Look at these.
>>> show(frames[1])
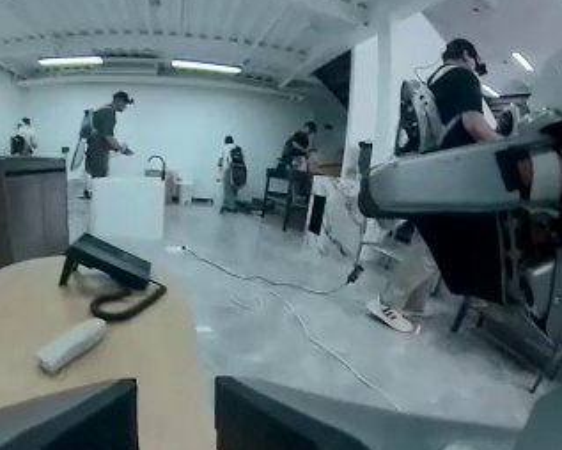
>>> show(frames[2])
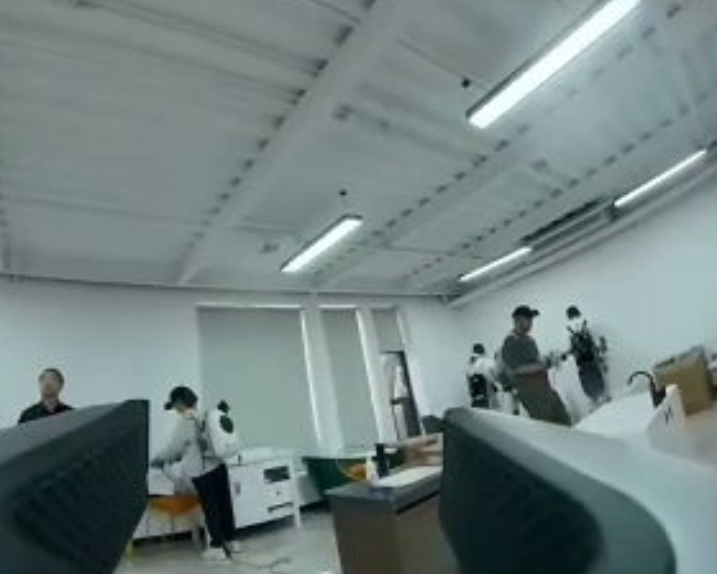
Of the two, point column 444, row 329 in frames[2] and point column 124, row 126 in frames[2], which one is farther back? point column 444, row 329 in frames[2]
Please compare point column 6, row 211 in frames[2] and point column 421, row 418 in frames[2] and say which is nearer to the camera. point column 6, row 211 in frames[2]
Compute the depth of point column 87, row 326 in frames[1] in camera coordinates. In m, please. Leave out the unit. 0.31
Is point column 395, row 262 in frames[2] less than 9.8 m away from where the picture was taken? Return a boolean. True
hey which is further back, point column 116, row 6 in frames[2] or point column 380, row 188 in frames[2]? point column 380, row 188 in frames[2]
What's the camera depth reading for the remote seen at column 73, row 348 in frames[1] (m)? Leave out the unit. 0.26
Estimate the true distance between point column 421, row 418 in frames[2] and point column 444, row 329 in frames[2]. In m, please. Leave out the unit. 1.36
